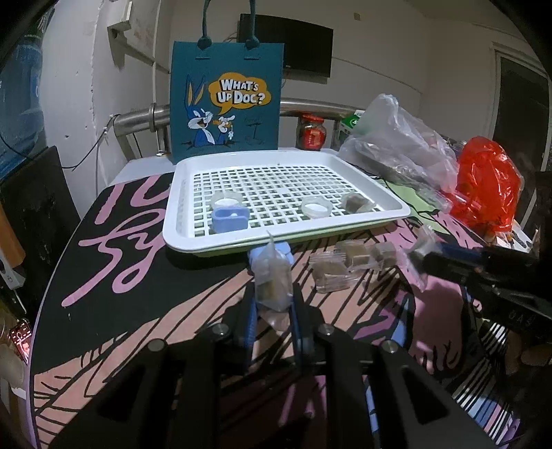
Along the camera's viewing axis, pixel <143, 244> is 9in out.
From pixel <212, 145> to pixel <182, 246> it is 14in.
By my estimate, pixel <212, 145> is 18in from the camera.
The depth of pixel <182, 246> is 7in.
Pixel <423, 177> sits 15in from the camera.
